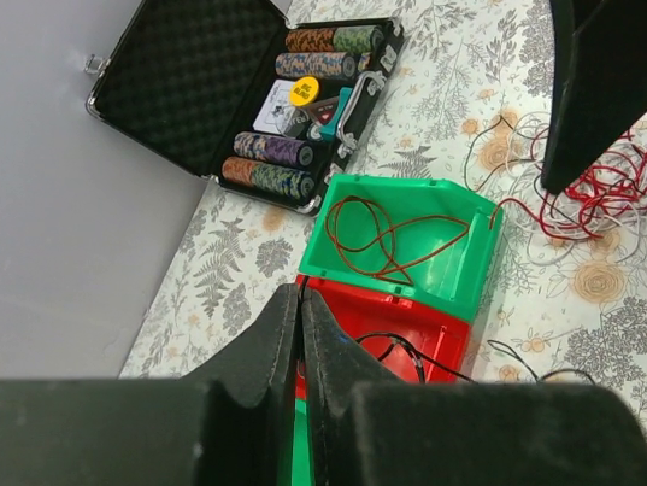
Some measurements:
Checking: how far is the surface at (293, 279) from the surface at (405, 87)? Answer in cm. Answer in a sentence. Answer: The actual distance between the surface at (293, 279) and the surface at (405, 87) is close to 29.7 cm.
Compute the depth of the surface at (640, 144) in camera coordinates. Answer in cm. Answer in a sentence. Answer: Measured from the camera, the surface at (640, 144) is 45.4 cm away.
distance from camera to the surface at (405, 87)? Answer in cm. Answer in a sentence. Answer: The distance from the camera to the surface at (405, 87) is 63.7 cm.
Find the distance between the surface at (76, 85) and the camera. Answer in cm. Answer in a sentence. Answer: In this image, the depth of the surface at (76, 85) is roughly 60.9 cm.
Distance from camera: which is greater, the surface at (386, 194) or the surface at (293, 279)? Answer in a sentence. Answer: In terms of distance to the camera, between the surface at (386, 194) and the surface at (293, 279) the larger belongs to the surface at (293, 279).
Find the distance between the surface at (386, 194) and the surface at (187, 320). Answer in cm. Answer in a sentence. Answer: The estimated distance from the surface at (187, 320) to the surface at (386, 194) is 37.1 cm.
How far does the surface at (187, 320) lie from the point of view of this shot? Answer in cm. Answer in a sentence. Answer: Along the camera's viewing axis, the surface at (187, 320) is 70.4 cm out.
